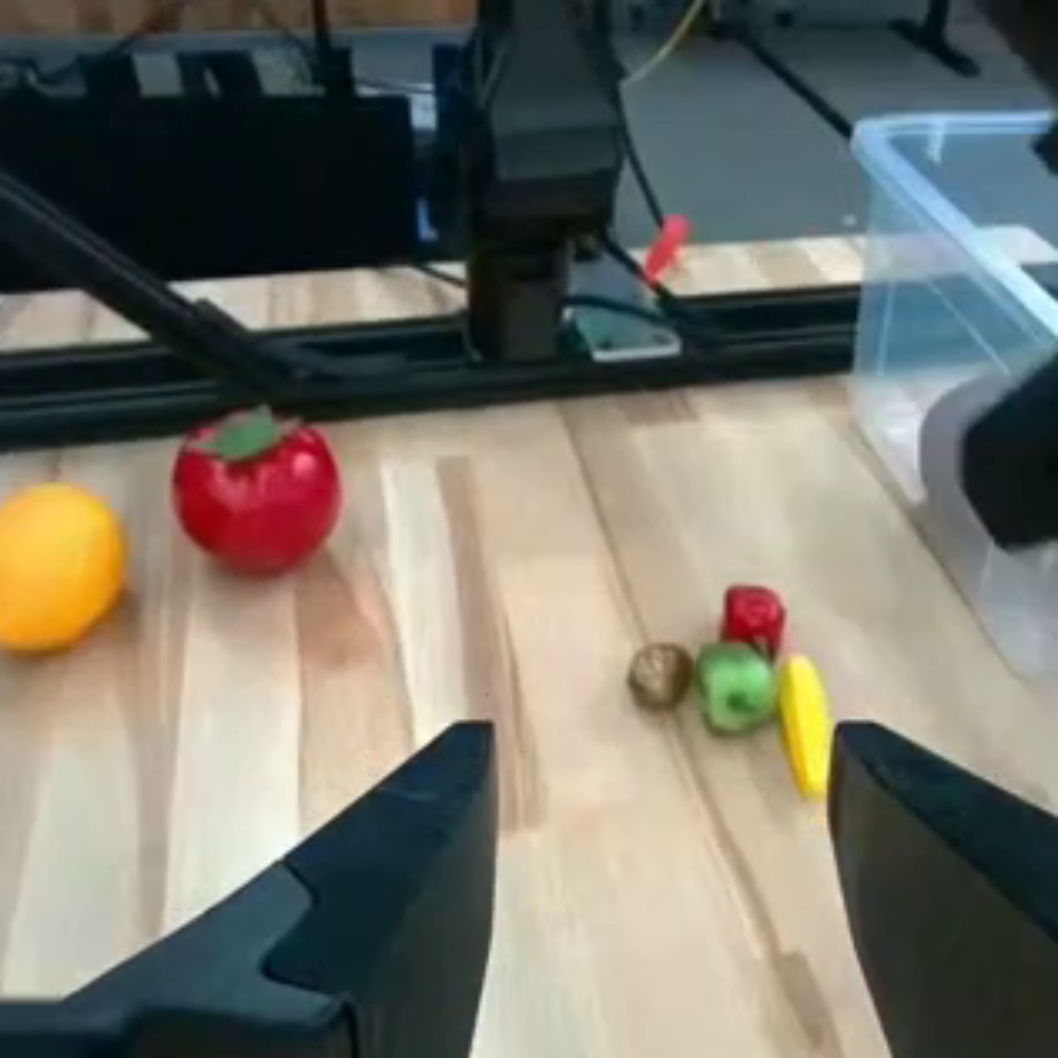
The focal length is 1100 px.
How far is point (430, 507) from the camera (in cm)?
52.1
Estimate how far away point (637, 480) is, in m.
0.54
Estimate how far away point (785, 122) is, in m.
3.14
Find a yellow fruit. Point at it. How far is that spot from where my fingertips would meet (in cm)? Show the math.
Where the fingertips would meet: at (692, 781), depth: about 10.9 cm
Yellow fruit: at (45, 540), depth: about 41.6 cm
Ahead = object depth - fingertip depth = 41.6 - 10.9 = 30.7 cm
Right of the fingertips: about -21.8 cm
Down from the fingertips: about -3.9 cm
Straight-line distance = sqrt(ahead^2 + right^2 + down^2) = sqrt(30.7^2 + (-21.8)^2 + (-3.9)^2) = 37.9 cm
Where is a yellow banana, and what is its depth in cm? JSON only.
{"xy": [805, 708], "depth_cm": 40.2}
